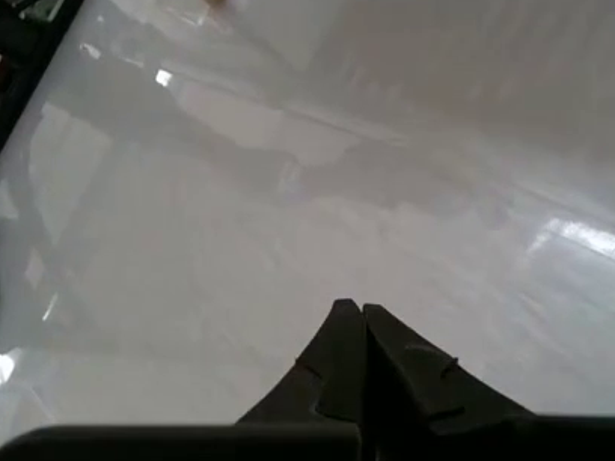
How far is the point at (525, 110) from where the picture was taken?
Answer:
The camera is 24.4cm from the point at (525, 110).
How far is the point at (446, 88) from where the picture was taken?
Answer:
The camera is 27.2cm from the point at (446, 88).
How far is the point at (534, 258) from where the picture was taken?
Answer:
The camera is 22.1cm from the point at (534, 258).
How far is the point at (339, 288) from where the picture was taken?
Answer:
The camera is 27.3cm from the point at (339, 288).
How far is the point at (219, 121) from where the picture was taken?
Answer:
The camera is 37.4cm from the point at (219, 121).
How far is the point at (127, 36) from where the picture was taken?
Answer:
The camera is 49.1cm from the point at (127, 36).
